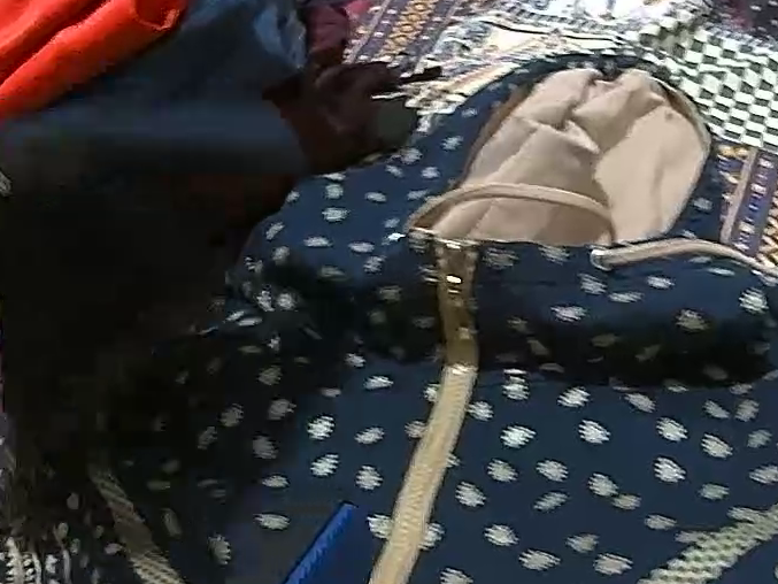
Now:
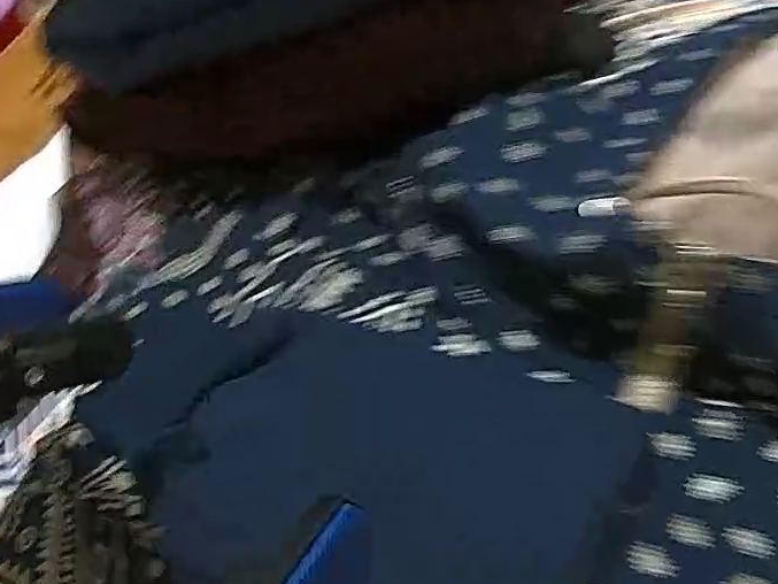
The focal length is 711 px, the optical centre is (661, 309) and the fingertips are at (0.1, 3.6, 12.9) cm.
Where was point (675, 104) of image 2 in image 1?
[460, 152]
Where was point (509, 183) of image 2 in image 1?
[329, 237]
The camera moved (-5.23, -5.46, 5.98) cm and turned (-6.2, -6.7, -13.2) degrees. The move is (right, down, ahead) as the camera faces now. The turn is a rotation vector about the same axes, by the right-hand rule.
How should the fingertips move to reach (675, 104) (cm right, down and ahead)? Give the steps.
In image 1: (460, 152)
Lens distortion: too large to triangulate
Estimated depth ~ 35.0 cm
Right of the camera ~ 0.7 cm
Down from the camera ~ -10.4 cm
Offset = (right, down, depth) - fingertips = (0.7, -10.4, 35.0) - (0.1, 3.6, 12.9) = (0.6, -14.0, 22.1) cm
Between the fingers? no
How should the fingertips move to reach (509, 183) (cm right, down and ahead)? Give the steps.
In image 1: (329, 237)
Lens distortion: too large to triangulate
Estimated depth ~ 28.1 cm
Right of the camera ~ -6.2 cm
Down from the camera ~ -5.1 cm
Offset = (right, down, depth) - fingertips = (-6.2, -5.1, 28.1) - (0.1, 3.6, 12.9) = (-6.3, -8.7, 15.2) cm
Between the fingers? no
